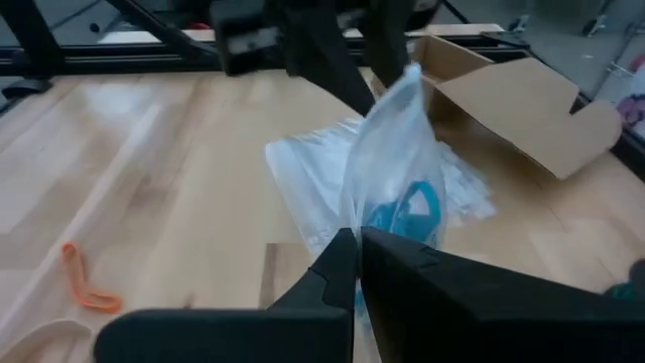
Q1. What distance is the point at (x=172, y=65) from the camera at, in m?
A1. Estimated at 0.496 metres.

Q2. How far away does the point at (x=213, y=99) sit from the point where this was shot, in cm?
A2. The camera is 44.0 centimetres from the point at (x=213, y=99).

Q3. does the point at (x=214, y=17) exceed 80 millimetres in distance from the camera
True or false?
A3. true

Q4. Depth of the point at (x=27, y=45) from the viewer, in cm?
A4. It's roughly 46.7 centimetres from the lens.

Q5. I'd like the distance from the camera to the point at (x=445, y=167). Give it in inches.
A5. Around 12.9 inches.

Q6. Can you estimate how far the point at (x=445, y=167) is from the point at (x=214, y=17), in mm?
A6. The distance is about 246 millimetres.

